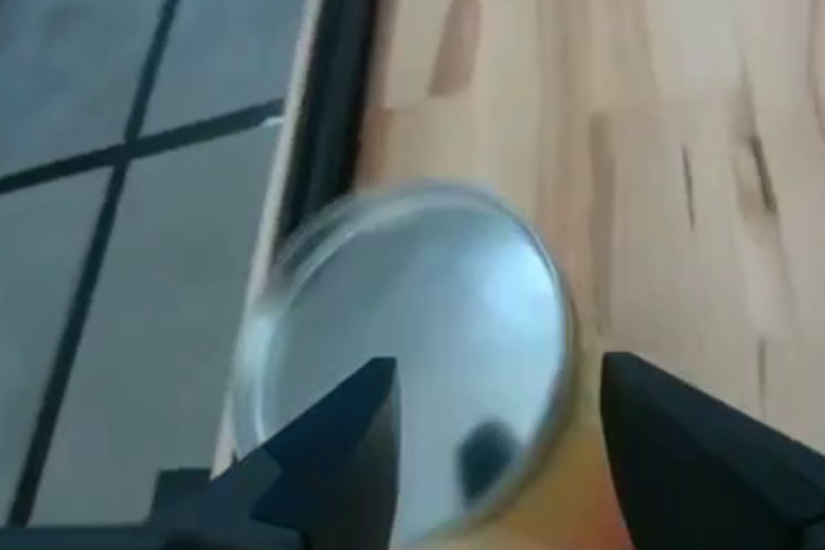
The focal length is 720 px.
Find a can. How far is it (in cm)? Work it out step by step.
Location: (416, 280)
Edge pixels: (377, 191), (441, 544)
Span in the image = sqrt((441 - 377)**2 + (544 - 191)**2) = 359 px
True span ~ 6.6 cm
Depth = focal length * true span / span in the image = 720 * 6.6 / 359 = 13.2 cm
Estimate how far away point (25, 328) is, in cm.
179.7
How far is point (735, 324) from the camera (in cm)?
19.5
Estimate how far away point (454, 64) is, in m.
0.29
